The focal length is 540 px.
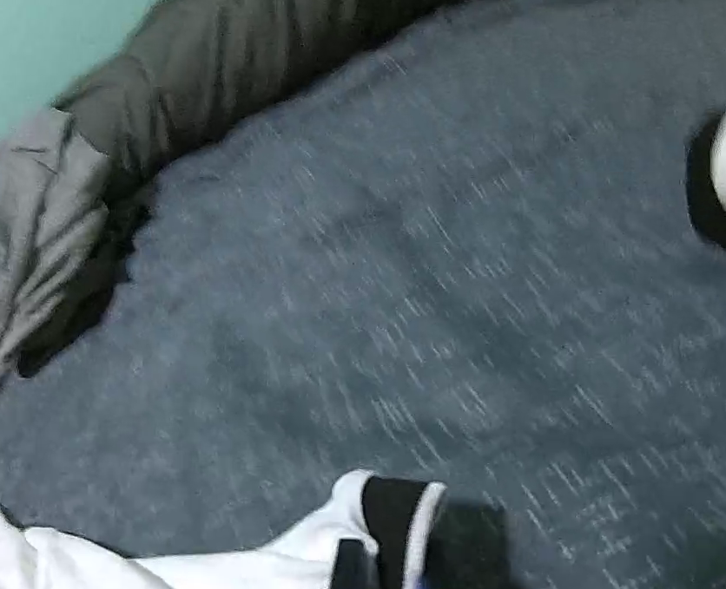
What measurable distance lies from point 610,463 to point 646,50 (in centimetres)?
29.1

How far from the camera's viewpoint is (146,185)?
0.582m

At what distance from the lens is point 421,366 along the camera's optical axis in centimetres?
18.9

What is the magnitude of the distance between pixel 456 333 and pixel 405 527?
96mm

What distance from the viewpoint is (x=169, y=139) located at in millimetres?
582

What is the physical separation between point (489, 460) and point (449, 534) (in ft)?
0.085

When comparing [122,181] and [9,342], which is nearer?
[9,342]

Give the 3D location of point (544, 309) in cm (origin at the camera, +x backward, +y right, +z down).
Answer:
(-18.2, 6.4, 0.4)

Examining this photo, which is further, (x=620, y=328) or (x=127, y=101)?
(x=127, y=101)

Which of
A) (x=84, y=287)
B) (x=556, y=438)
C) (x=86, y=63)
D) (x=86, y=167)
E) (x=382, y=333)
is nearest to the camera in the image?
(x=556, y=438)

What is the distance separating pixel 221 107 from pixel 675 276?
0.542 m

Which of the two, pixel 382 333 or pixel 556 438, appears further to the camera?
pixel 382 333

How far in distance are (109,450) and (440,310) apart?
17.9 cm

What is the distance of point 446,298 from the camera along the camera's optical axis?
0.211 m

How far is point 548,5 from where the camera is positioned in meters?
0.443

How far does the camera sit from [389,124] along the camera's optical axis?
0.382m

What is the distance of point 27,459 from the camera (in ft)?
0.932

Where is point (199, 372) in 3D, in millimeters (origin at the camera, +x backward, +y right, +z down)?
(-256, -81, 36)

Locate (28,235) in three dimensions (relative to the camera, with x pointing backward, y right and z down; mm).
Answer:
(-481, -346, -81)

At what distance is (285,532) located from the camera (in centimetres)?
16.1

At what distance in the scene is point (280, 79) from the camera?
1.916ft

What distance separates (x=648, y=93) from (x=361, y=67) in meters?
0.356

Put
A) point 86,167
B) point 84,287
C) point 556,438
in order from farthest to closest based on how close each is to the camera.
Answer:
1. point 86,167
2. point 84,287
3. point 556,438
